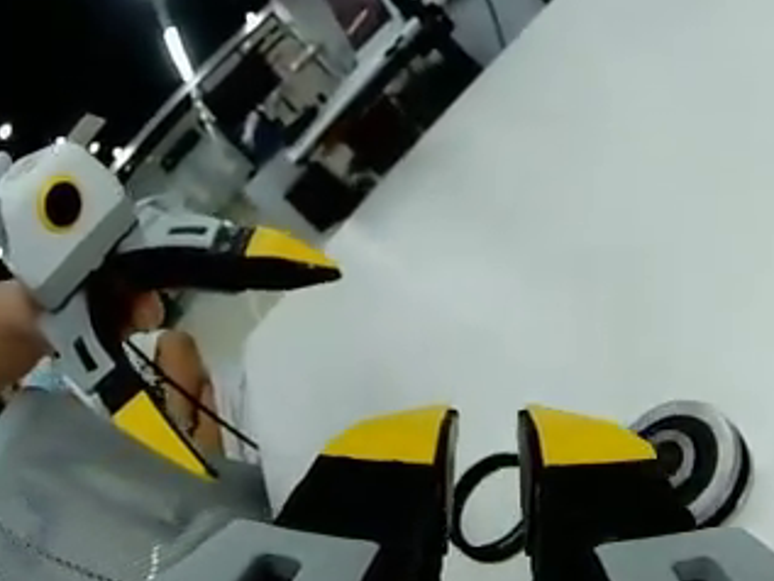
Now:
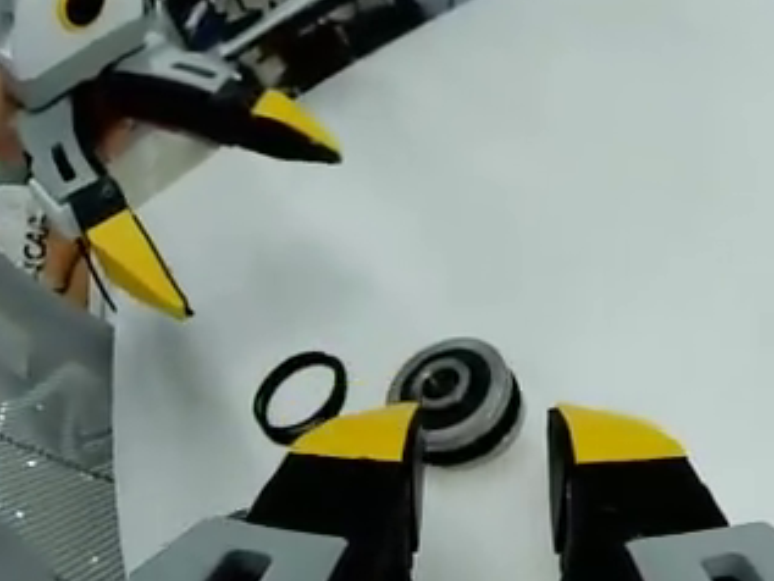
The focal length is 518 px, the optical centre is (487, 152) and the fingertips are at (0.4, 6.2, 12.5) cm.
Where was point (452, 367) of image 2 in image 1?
[672, 439]
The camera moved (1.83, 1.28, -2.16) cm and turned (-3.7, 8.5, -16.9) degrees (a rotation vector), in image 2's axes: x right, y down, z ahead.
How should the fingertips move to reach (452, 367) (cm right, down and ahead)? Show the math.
Same point in image 1: (672, 439)
Lens distortion: too large to triangulate
Depth by eye ≈ 15.4 cm
Right of the camera ≈ -1.1 cm
Down from the camera ≈ 6.8 cm
Offset = (right, down, depth) - fingertips = (-1.1, 6.8, 15.4) - (0.4, 6.2, 12.5) = (-1.5, 0.6, 2.9) cm
Between the fingers? no
